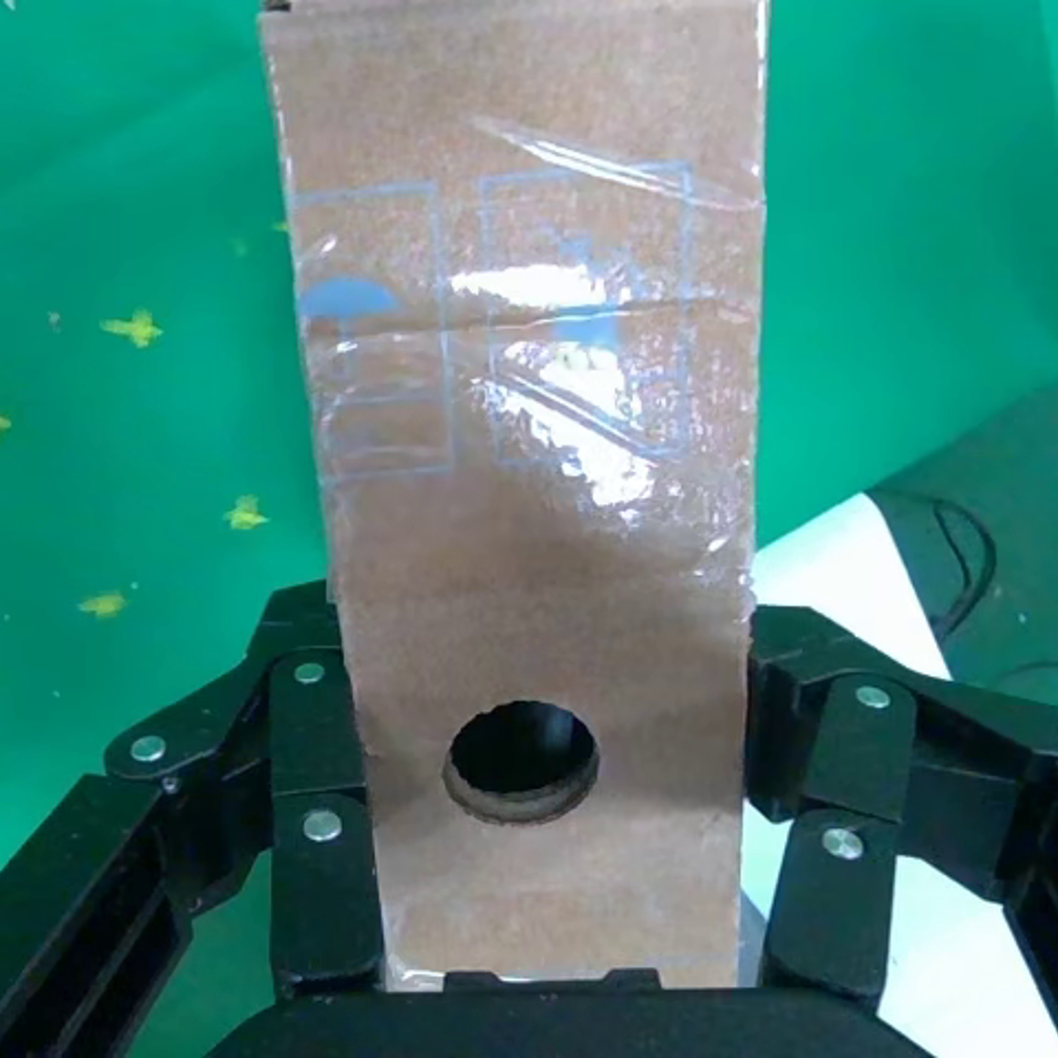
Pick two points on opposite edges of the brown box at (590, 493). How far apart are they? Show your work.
True span ≈ 5.2 cm
Opposite edges: (325, 493), (752, 493)
Span in the image = 752 − 325 = 427 px
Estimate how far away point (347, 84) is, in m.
0.101
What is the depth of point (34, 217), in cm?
27.6
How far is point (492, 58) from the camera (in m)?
0.101
